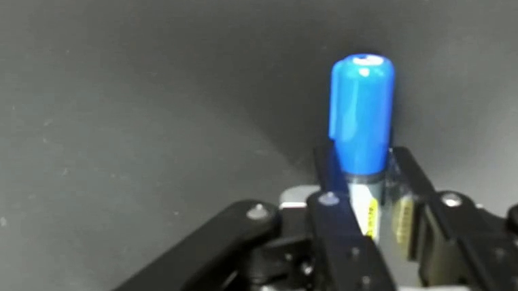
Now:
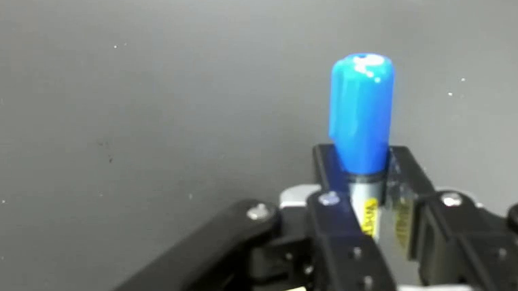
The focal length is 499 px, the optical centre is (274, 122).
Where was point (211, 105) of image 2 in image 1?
[51, 77]
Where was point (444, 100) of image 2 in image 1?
[506, 175]
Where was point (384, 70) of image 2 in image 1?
moved
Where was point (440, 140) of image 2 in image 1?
hidden
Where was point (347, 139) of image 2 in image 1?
moved
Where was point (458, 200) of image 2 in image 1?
on the gripper
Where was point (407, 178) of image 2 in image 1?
on the gripper
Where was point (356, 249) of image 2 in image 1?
on the gripper
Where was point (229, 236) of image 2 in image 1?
on the gripper
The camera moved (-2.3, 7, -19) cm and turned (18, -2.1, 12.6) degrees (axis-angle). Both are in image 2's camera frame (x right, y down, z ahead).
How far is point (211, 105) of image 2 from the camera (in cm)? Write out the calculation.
Same point in image 1: (51, 77)
Lens distortion: small
Corrected for the turn = (51, 77) rotated by (-18, 2.1, -12.6) degrees = (78, 284)
Shift in y = 284 − 105 = 179 px
Pixels from centre = 284 − 122 = 162 px
Depth = (focal length × move down − pixels from centre × move ahead) / shift = (499 × 7 − 162 × (-19)) / 179 = (3493 − (-3078)) / 179 = 6571 / 179 = 36.7 cm
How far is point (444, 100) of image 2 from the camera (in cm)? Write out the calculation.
Same point in image 1: (506, 175)
Lens distortion: small
Corrected for the turn = (506, 175) rotated by (-18, 2.1, -12.6) degrees = (571, 285)
Shift in y = 285 − 100 = 185 px
Pixels from centre = 285 − 122 = 163 px
Depth = (focal length × move down − pixels from centre × move ahead) / shift = (499 × 7 − 163 × (-19)) / 185 = (3493 − (-3097)) / 185 = 6590 / 185 = 35.6 cm
